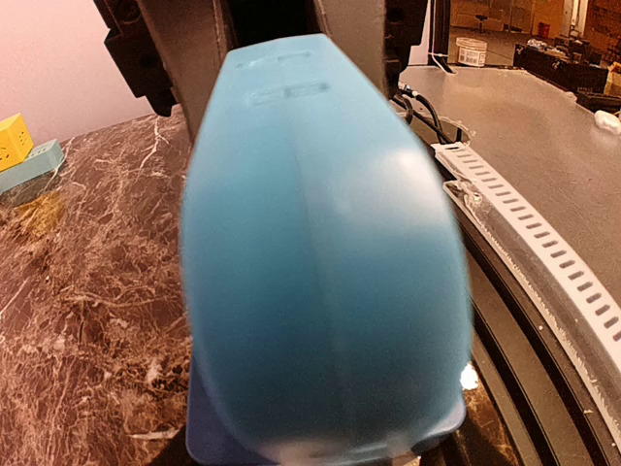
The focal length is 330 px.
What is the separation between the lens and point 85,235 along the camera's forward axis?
258mm

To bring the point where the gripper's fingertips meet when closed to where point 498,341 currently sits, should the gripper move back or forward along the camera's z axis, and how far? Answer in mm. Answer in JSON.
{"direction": "forward", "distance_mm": 65}

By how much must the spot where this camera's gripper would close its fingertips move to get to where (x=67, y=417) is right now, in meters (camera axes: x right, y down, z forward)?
(-0.135, 0.050, 0.043)

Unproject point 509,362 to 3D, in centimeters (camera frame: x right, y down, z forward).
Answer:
(11.2, 6.9, 14.7)

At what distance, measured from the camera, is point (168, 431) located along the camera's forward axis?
7.7cm

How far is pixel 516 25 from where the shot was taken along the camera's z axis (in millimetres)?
4051

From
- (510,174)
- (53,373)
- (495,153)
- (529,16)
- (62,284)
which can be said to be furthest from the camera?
(529,16)

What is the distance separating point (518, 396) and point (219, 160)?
177 millimetres

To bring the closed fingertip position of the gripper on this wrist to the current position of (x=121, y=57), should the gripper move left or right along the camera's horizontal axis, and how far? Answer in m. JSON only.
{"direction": "left", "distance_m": 0.058}

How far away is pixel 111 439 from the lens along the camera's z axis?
129mm

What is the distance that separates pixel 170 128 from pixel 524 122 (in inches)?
19.21

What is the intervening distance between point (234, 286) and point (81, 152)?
507 mm

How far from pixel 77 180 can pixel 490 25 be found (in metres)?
6.50

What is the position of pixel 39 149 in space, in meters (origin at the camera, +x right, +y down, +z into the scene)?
(-0.397, -0.128, 0.381)

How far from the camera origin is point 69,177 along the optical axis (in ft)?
1.17

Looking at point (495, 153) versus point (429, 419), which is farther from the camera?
point (495, 153)

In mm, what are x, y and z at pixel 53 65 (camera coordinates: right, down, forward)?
(-470, -319, 450)

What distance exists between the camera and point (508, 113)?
1.277 feet

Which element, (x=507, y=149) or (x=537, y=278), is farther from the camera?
(x=507, y=149)

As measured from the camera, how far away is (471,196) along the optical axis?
24.7cm

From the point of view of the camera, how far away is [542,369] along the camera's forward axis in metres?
0.14

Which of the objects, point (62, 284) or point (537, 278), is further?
point (62, 284)

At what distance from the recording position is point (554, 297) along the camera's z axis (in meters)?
0.17

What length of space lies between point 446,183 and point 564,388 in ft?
0.61

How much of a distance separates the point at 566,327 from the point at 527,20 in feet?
20.53

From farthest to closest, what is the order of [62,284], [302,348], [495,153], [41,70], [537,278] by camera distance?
[41,70], [495,153], [62,284], [537,278], [302,348]

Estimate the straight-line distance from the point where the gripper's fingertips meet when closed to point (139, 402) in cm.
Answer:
11.0
